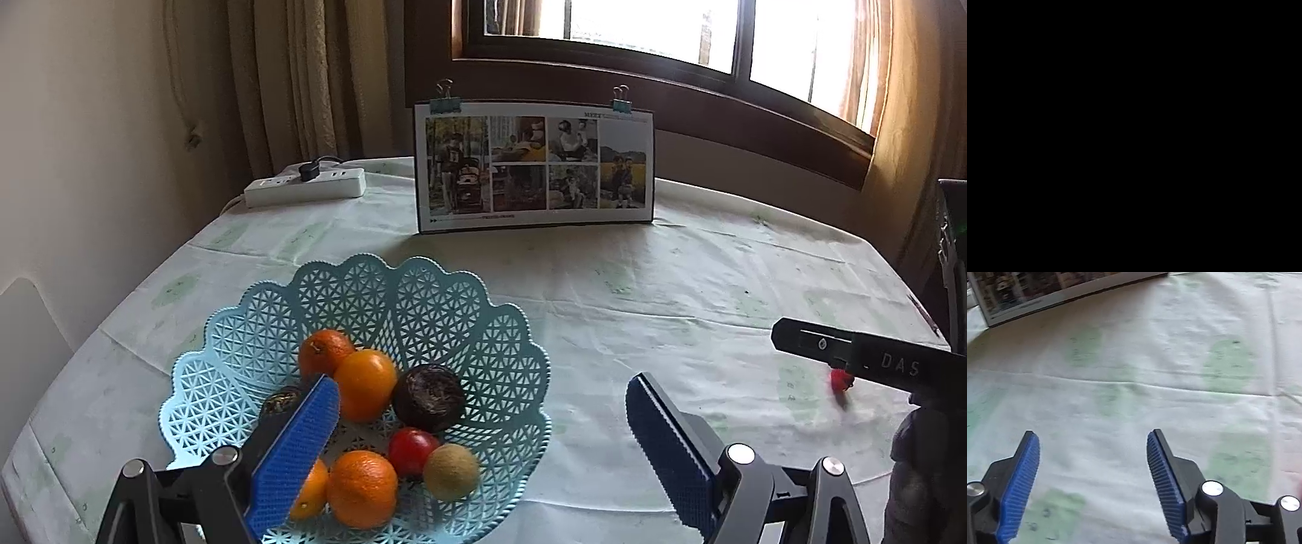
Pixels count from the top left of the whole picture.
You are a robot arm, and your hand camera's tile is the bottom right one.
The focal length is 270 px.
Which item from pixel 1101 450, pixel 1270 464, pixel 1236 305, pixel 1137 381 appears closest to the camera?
pixel 1270 464

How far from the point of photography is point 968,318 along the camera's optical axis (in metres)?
0.435

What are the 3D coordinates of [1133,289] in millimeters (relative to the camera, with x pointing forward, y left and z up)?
(333, -2, 155)

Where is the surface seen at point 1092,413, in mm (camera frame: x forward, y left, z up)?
(229, 36, -4)

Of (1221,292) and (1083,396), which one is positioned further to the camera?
(1221,292)

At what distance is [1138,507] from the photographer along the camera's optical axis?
0.564 ft

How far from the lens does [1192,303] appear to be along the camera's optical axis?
0.282 meters

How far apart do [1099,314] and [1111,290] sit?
2.17 inches

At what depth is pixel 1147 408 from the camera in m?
0.218

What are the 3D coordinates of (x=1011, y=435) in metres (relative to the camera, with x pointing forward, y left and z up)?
(0.235, 0.113, -0.028)

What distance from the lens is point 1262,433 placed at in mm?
180

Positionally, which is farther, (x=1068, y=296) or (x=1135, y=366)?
(x=1068, y=296)

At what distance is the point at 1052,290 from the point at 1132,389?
21.9 centimetres

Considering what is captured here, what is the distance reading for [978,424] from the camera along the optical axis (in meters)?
0.253

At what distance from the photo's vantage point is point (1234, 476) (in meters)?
0.168

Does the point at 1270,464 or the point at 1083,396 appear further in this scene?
the point at 1083,396

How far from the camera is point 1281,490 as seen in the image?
15.3cm

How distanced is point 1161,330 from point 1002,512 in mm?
236

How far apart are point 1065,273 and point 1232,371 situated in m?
0.260

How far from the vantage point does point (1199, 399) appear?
0.211 m

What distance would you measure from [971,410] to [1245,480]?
281 mm

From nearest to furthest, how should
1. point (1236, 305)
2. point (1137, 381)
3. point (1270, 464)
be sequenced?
point (1270, 464)
point (1137, 381)
point (1236, 305)
